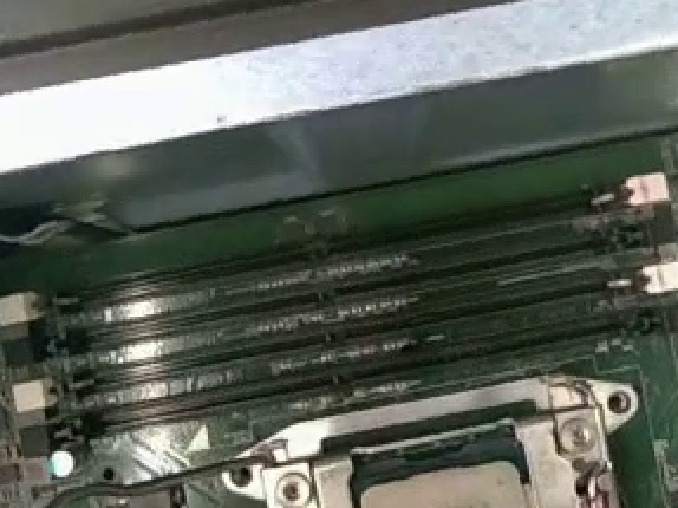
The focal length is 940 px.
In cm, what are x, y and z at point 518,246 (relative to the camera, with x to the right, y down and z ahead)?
(4.4, -0.2, 22.7)

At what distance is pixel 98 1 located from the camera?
3.26 inches

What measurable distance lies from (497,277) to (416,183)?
3.1cm

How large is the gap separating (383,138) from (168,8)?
0.093 metres

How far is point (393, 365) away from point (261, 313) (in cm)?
3.5

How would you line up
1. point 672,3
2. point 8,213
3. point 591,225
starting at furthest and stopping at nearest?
point 591,225 > point 8,213 > point 672,3

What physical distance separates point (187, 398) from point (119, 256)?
3.8 cm

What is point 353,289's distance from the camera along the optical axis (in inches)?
9.02

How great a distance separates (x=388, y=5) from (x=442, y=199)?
0.148 metres

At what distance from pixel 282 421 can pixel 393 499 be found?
33mm

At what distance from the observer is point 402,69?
8.3 centimetres

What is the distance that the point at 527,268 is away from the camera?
0.746ft

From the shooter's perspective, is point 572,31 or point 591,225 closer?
point 572,31

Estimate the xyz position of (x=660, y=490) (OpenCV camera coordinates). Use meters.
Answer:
(0.079, 0.058, 0.226)

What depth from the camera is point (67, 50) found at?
0.084 m

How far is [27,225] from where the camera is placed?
209mm

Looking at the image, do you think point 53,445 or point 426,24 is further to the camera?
point 53,445

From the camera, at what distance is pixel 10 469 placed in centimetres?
23.3

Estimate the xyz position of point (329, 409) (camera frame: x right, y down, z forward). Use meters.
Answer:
(-0.002, 0.038, 0.229)

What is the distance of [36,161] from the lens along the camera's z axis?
0.275 feet

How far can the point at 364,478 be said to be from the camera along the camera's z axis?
0.224 meters

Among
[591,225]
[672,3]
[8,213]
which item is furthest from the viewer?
[591,225]

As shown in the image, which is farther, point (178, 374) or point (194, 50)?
point (178, 374)
